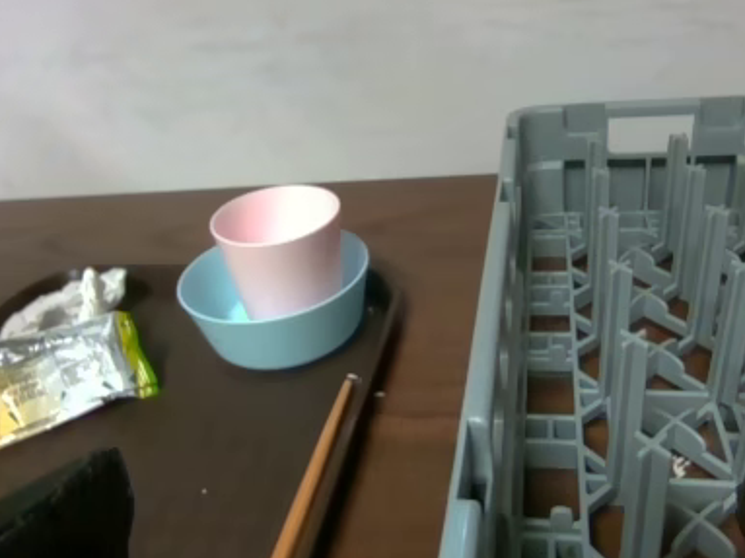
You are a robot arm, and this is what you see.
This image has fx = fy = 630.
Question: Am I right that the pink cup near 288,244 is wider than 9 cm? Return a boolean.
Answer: False

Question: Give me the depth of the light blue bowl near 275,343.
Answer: 36.0 cm.

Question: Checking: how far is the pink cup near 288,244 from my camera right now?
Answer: 34.0 cm.

